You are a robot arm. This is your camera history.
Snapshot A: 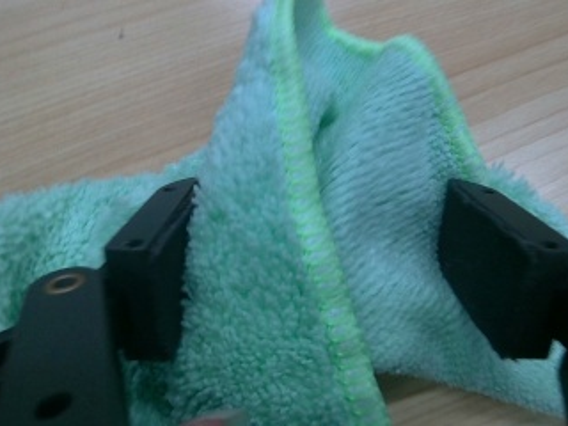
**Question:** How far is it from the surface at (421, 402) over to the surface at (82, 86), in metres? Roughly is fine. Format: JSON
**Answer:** {"estimate_m": 0.17}

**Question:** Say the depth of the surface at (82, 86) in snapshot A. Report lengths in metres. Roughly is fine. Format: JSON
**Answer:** {"estimate_m": 0.16}

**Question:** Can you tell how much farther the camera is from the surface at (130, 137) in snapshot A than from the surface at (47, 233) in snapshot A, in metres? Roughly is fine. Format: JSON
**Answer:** {"estimate_m": 0.05}

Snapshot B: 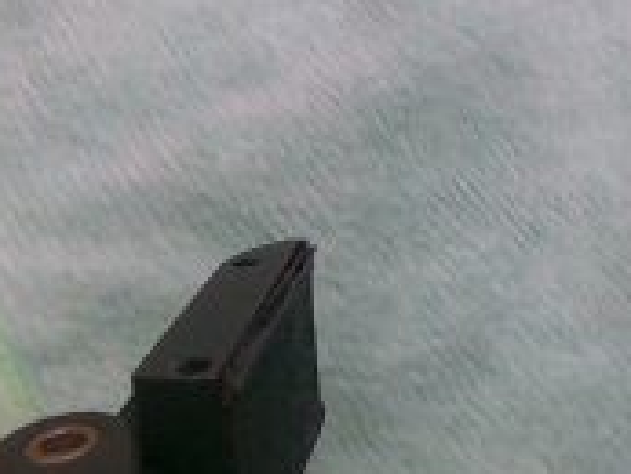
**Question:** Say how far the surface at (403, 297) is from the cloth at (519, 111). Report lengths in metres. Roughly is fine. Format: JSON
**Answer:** {"estimate_m": 0.05}

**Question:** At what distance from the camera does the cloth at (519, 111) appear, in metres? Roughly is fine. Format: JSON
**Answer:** {"estimate_m": 0.16}

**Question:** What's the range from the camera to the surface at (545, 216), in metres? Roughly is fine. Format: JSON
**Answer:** {"estimate_m": 0.14}

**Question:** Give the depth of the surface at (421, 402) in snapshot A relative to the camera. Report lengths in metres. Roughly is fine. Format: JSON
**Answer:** {"estimate_m": 0.09}

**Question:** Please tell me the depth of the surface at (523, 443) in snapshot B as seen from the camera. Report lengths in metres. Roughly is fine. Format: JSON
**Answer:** {"estimate_m": 0.12}

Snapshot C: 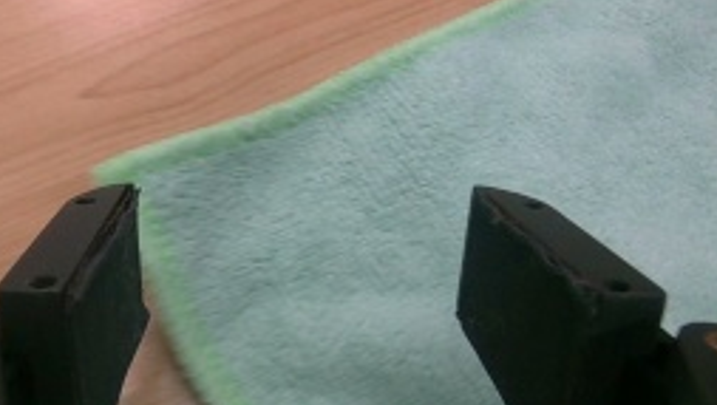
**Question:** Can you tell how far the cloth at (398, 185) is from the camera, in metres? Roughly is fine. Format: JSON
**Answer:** {"estimate_m": 0.14}

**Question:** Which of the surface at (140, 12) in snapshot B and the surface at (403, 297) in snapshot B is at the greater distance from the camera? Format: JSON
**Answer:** {"estimate": "surface at (140, 12) in snapshot B"}

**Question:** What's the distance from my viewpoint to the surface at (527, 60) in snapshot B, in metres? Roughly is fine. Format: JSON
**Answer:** {"estimate_m": 0.17}

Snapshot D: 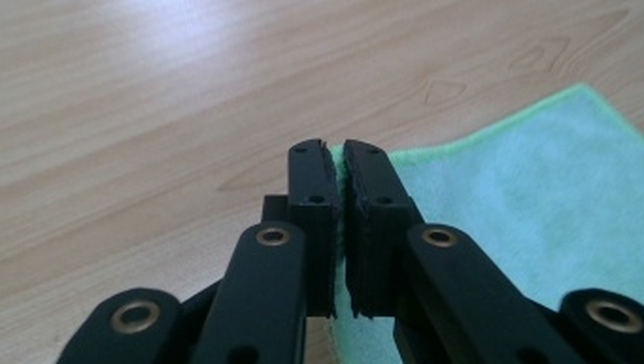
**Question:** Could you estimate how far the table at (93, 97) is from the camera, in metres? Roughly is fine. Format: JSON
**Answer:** {"estimate_m": 0.21}

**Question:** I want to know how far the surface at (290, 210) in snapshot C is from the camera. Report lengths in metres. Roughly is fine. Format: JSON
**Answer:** {"estimate_m": 0.13}

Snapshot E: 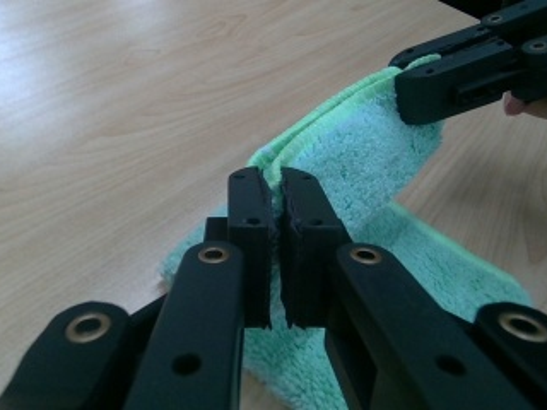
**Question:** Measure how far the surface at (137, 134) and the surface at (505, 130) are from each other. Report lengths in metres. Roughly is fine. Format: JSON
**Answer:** {"estimate_m": 0.28}

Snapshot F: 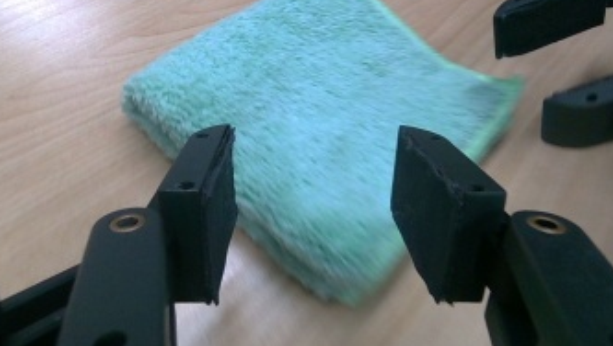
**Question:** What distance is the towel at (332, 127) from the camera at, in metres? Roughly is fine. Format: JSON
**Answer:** {"estimate_m": 0.16}

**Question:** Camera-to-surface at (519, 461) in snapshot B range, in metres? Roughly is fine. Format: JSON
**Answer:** {"estimate_m": 0.12}

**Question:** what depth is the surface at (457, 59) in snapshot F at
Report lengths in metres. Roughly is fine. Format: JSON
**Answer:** {"estimate_m": 0.22}

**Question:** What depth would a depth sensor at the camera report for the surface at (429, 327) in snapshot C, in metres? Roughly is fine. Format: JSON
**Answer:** {"estimate_m": 0.12}

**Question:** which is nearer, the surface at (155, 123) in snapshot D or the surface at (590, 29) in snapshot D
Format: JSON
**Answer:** {"estimate": "surface at (155, 123) in snapshot D"}

